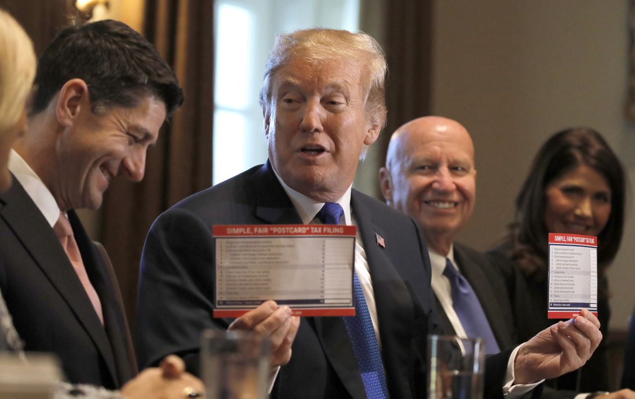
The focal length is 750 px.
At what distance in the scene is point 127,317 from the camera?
4328 millimetres

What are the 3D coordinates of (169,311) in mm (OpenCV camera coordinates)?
(-399, 301, 2016)

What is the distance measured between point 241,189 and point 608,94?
4.59 m

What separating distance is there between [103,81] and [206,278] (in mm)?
619

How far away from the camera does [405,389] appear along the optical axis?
2314mm

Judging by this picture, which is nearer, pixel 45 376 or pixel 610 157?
pixel 45 376

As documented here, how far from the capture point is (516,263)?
376 centimetres

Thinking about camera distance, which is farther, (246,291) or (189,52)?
(189,52)

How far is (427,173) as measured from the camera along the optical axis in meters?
3.48

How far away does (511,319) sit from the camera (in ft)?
11.5

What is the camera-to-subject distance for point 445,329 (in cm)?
305

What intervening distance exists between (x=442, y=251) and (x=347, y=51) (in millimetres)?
1283

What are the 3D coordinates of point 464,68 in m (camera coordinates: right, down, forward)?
(1.20, -1.07, 6.12)

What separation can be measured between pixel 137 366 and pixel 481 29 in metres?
4.76

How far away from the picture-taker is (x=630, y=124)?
606cm

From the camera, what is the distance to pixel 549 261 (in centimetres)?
216

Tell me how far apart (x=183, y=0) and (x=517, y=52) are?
118 inches

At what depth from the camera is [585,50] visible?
20.0ft

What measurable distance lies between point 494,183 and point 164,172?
114 inches

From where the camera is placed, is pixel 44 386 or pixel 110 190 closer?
pixel 44 386

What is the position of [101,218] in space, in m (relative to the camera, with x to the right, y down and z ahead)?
(-1.22, 0.11, 4.22)

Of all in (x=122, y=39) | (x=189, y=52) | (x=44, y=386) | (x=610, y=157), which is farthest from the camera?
(x=189, y=52)

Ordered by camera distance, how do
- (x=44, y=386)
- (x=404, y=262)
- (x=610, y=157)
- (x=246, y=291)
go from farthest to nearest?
(x=610, y=157)
(x=404, y=262)
(x=246, y=291)
(x=44, y=386)
